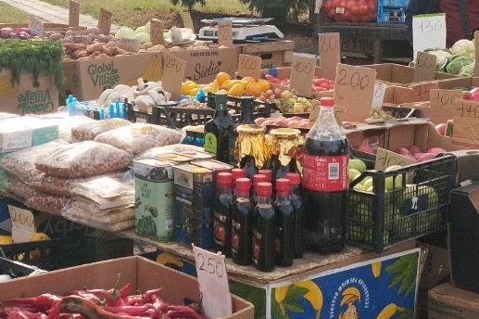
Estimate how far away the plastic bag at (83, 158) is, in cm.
348.0
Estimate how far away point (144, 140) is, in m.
3.723
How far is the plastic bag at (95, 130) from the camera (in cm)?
392.4
